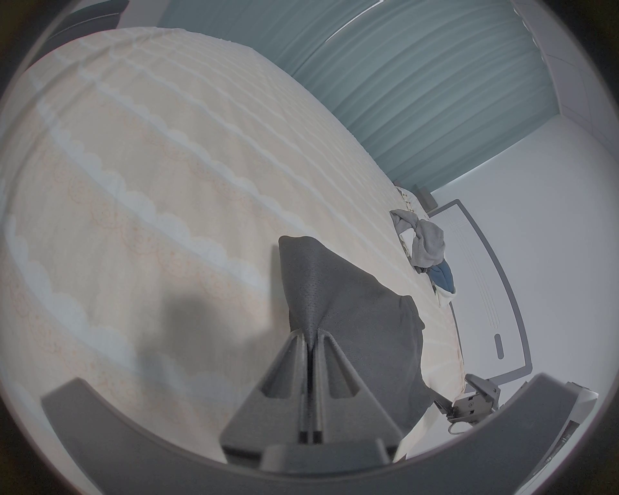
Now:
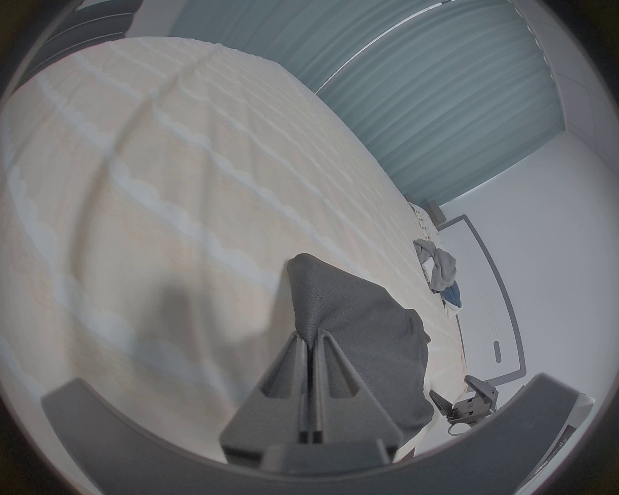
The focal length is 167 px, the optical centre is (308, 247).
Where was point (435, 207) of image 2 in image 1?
[426, 194]
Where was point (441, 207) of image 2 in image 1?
[432, 193]
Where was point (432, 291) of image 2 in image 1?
[416, 269]
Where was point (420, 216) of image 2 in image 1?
[408, 199]
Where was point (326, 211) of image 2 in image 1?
[200, 116]
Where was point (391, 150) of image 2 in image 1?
[374, 132]
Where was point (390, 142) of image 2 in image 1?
[372, 124]
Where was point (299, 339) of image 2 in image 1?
on the gripper
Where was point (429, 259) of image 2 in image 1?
[409, 230]
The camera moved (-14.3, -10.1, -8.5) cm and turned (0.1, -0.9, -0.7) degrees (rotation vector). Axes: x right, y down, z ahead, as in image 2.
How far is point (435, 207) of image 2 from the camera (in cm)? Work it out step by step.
Same point in image 1: (426, 194)
Lens distortion: too large to triangulate
Estimated depth ≈ 153.9 cm
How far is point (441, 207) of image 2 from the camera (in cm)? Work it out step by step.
Same point in image 1: (432, 193)
Lens distortion: too large to triangulate
Estimated depth ≈ 155.5 cm
